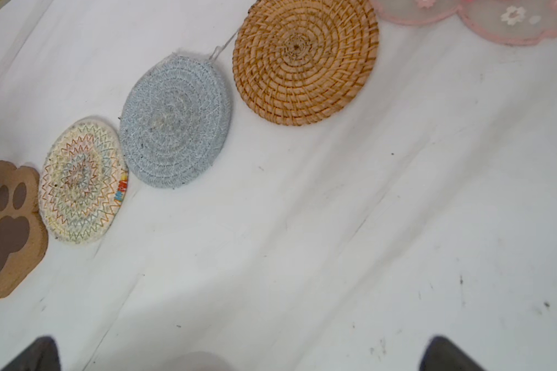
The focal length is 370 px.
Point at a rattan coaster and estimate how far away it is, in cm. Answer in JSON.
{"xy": [307, 40], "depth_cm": 26.6}
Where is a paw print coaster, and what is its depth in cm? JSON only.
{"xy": [6, 238], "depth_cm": 36.3}
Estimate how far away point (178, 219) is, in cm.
29.0
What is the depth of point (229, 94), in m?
0.29
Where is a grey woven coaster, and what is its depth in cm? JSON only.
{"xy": [179, 105], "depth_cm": 30.3}
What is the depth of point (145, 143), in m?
0.31
